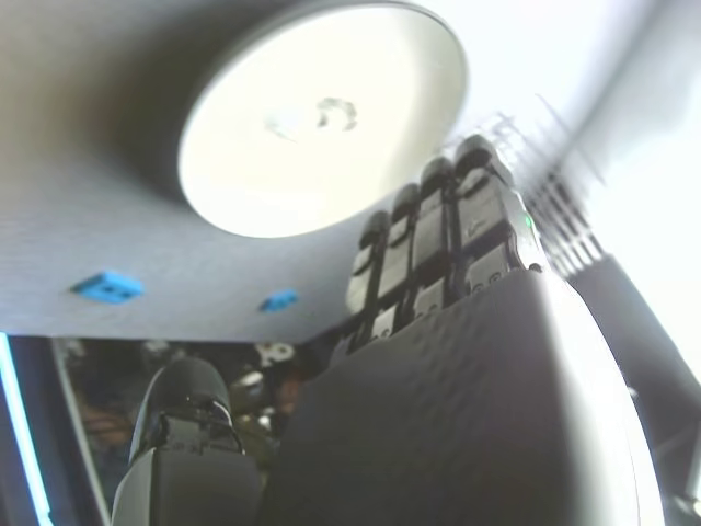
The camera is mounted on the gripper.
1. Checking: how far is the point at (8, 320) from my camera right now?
10.1 inches
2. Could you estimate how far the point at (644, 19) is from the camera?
12.1 inches
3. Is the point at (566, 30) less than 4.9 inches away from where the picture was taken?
No
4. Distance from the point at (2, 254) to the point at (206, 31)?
7.0 inches
